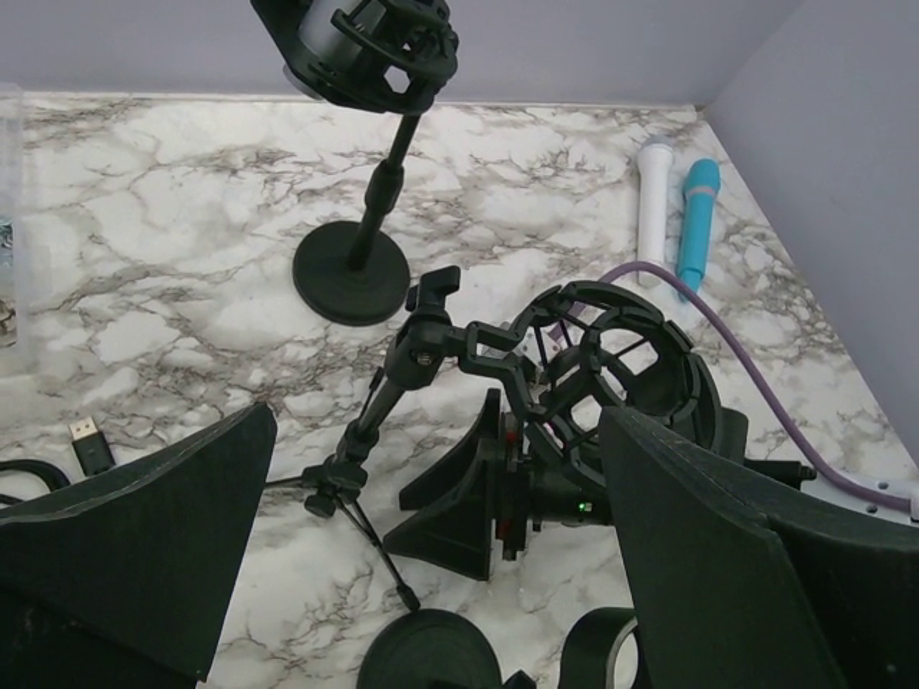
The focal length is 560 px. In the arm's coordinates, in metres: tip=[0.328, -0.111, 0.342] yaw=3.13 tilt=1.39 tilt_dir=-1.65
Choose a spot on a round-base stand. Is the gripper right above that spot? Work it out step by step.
Round-base stand: pixel (351, 272)
Spot straight below the gripper: (302, 576)
Offset right in the picture ≈ 0.006 m
Offset up in the picture ≈ 0.259 m
Picture right, in the arm's axes = (cos(yaw), sin(yaw)) = (cos(3.13), sin(3.13)) = (-1.000, 0.012)
Picture up, in the arm's axes = (-sin(yaw), cos(yaw)) = (-0.012, -1.000)
Move = offset right × picture right + offset up × picture up = 0.006 × (-1.000, 0.012) + 0.259 × (-0.012, -1.000) = (-0.009, -0.259) m
Target = tip + move = (0.328, -0.111) + (-0.009, -0.259) = (0.319, -0.370) m
Distance to move = √((-0.009)² + (-0.259)²) = 0.259 m
Lined up (within 0.02 m)? 0.259 ≥ 0.02, so no
